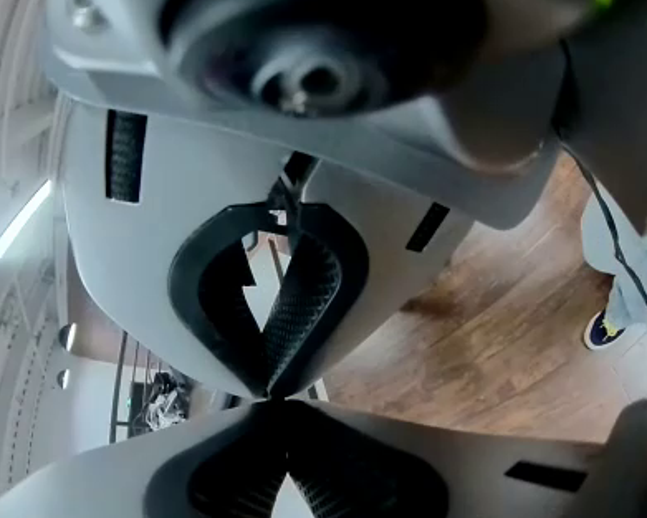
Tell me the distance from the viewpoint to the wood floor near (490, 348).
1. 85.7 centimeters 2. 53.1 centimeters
1

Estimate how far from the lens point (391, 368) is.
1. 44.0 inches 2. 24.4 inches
1

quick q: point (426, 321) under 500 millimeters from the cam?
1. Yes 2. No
2

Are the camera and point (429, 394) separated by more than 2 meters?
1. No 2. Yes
1

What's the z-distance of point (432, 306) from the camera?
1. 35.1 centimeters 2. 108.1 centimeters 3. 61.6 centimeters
2

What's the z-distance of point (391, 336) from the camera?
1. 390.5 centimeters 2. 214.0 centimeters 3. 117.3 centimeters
3

